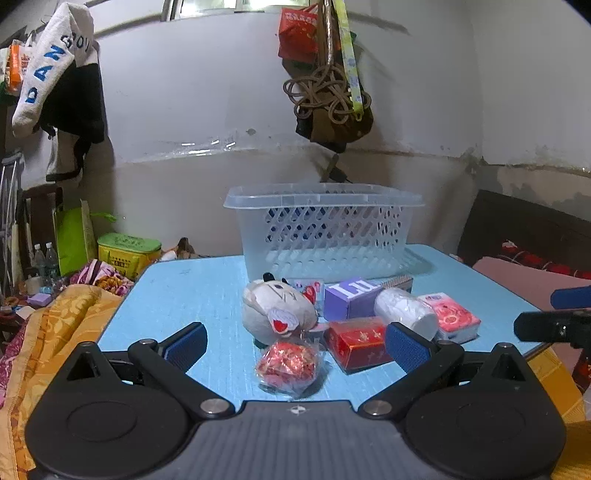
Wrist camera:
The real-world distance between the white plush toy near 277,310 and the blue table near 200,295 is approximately 17.4 centimeters.
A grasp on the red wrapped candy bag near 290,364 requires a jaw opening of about 4.7 centimeters.
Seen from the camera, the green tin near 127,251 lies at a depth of 93.9 centimeters.
